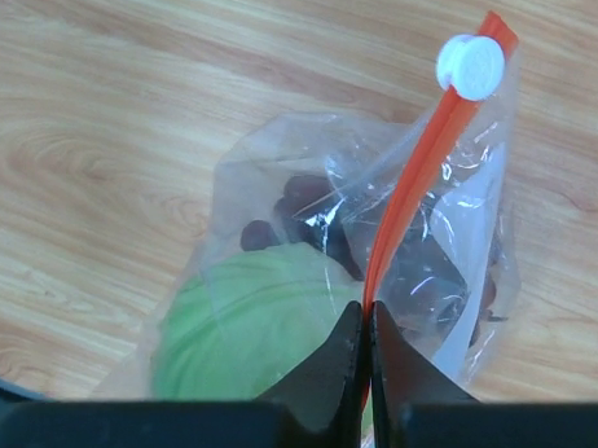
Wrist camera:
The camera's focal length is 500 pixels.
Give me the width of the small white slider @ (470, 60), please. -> 1.7 centimeters or so.
